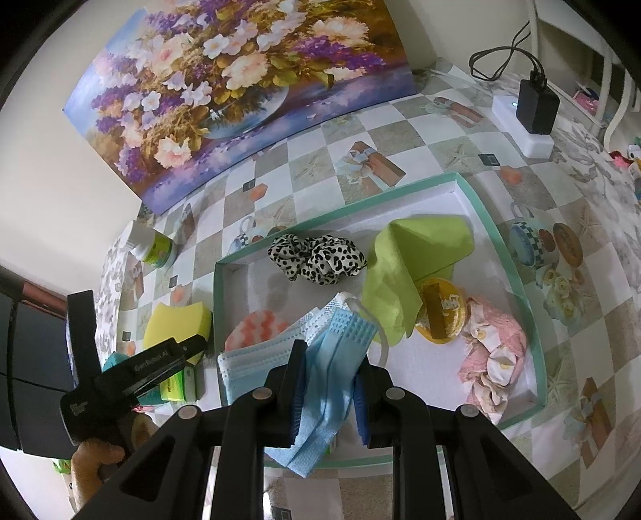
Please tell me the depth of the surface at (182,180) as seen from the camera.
The surface at (182,180) sits about 41.0 cm away.
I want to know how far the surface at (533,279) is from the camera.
17.2 cm.
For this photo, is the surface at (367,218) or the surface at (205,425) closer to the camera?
The surface at (205,425), it seems.
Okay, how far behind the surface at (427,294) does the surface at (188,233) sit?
It's 20.6 cm farther away.
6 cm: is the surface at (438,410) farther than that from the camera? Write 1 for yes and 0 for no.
1
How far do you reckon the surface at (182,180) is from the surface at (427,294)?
Roughly 48.8 cm in a straight line.
